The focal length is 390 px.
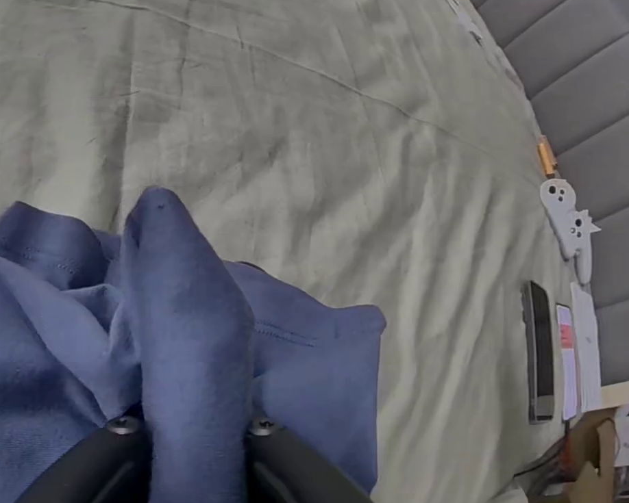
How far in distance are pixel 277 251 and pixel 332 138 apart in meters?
0.11

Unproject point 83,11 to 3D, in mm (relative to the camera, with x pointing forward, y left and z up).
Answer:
(178, 132, 151)

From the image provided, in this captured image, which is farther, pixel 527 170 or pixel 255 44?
pixel 527 170

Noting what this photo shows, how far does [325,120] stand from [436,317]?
0.563ft

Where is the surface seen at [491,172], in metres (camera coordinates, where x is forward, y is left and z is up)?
(0.482, -0.236, 0.097)

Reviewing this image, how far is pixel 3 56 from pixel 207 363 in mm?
189

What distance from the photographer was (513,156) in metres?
0.58

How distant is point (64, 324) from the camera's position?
0.367 ft

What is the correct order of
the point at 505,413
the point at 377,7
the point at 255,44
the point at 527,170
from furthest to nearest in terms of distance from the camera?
the point at 527,170
the point at 377,7
the point at 505,413
the point at 255,44

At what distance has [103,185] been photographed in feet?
0.53

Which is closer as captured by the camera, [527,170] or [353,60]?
[353,60]

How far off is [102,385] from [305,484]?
7.5cm

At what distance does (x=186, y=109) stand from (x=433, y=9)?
0.65m

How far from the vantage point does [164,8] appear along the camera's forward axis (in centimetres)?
22.1

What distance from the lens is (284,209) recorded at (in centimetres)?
22.9

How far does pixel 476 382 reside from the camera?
0.32 metres

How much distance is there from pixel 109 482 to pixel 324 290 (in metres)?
0.17

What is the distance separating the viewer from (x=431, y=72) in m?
0.48

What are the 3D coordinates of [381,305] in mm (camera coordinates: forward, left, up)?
(261, -46, -36)

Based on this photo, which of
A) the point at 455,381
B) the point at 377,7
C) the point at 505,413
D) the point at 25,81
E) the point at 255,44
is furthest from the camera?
the point at 377,7

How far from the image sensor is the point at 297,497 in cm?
7.0

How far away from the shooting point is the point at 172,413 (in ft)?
0.29

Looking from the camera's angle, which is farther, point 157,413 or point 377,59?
point 377,59
